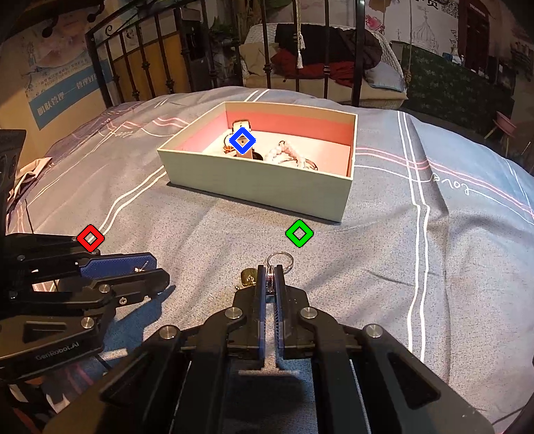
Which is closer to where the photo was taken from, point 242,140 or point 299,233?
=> point 299,233
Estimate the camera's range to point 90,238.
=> 171 millimetres
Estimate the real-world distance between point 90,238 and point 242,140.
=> 197 millimetres
